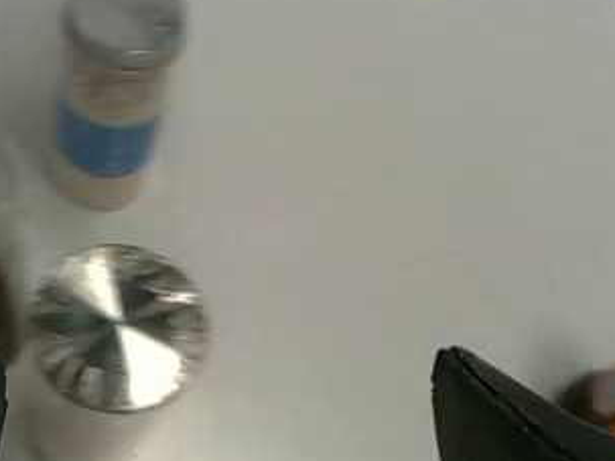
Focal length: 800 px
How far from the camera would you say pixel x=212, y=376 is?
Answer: ~45.9 cm
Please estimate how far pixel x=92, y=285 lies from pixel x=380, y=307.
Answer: ~25.5 cm
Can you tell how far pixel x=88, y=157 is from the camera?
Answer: ~43.3 cm
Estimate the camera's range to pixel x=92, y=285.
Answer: ~29.8 cm
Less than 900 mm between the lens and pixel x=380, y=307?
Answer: Yes
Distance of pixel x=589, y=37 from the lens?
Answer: ~70.8 cm
